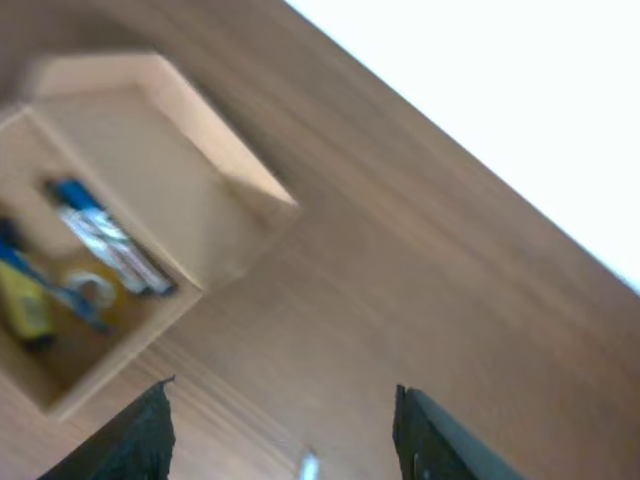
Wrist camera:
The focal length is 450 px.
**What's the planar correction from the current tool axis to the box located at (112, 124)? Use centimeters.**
left 14.9 / up 0.9

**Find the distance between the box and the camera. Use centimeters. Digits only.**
37.5

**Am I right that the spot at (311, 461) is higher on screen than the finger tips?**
no

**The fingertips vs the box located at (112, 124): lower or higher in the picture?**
lower

